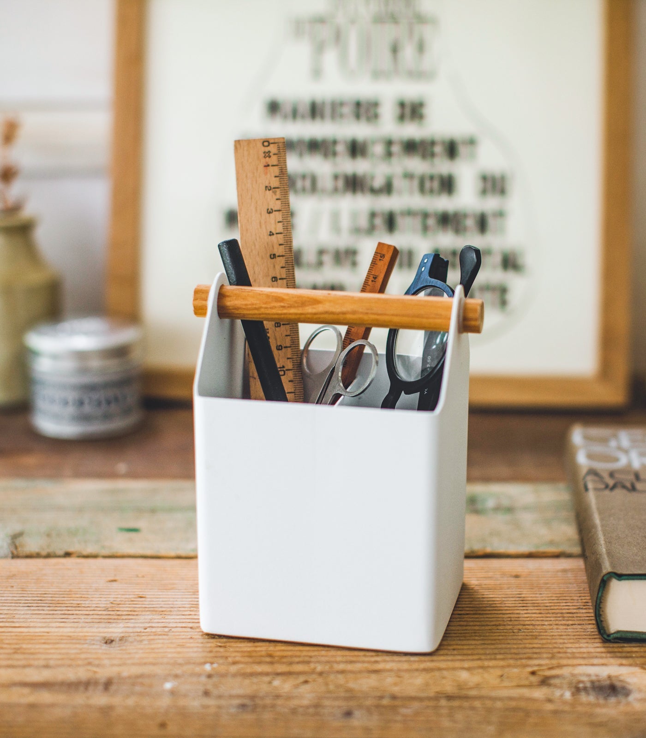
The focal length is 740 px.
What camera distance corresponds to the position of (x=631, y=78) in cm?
80

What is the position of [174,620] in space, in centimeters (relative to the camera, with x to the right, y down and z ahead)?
(-9, 14, 42)

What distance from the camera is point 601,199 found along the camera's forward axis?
79 cm

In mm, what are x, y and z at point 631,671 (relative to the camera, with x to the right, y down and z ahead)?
(156, 154, 376)

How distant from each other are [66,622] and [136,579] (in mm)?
57

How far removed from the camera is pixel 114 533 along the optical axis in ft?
1.75

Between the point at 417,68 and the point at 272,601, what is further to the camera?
the point at 417,68

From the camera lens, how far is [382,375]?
0.44m

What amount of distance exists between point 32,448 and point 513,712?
1.72ft

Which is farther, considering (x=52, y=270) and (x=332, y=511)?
(x=52, y=270)

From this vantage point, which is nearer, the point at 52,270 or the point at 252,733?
the point at 252,733

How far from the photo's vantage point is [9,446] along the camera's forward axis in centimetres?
71

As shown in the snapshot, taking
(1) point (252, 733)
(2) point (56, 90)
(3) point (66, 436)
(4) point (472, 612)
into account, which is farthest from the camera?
(2) point (56, 90)

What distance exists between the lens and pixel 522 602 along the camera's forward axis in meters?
0.44

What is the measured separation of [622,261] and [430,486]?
53cm

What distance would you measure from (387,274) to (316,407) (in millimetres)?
119

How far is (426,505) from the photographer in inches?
14.3

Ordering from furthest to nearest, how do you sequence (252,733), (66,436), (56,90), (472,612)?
1. (56,90)
2. (66,436)
3. (472,612)
4. (252,733)

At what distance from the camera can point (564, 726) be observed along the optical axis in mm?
337

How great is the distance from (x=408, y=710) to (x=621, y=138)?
2.15ft

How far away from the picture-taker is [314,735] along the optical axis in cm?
33

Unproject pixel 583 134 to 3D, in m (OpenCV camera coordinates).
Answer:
(0.28, -0.25, 0.79)

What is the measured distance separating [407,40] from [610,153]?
25 centimetres
